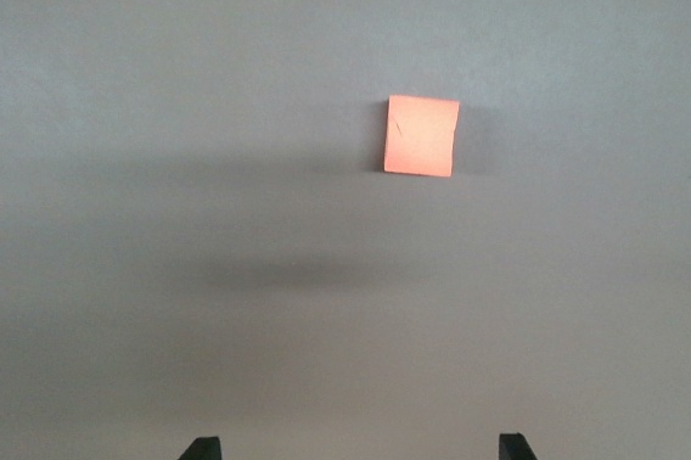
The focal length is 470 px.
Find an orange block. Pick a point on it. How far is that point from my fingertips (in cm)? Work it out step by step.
Where the fingertips would meet: pixel (361, 442), depth ≈ 16.4 cm
Orange block: pixel (421, 135), depth ≈ 41.3 cm
Ahead = object depth − fingertip depth = 41.3 − 16.4 = 24.9 cm
Right of the fingertips ≈ 3.6 cm
Down from the fingertips ≈ -17.8 cm
Distance = √(ahead² + right² + down²) = √(24.9² + 3.6² + (-17.8)²) = 30.8 cm
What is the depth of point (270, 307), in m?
0.51
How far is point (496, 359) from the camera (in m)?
0.53
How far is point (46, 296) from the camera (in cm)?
50.6
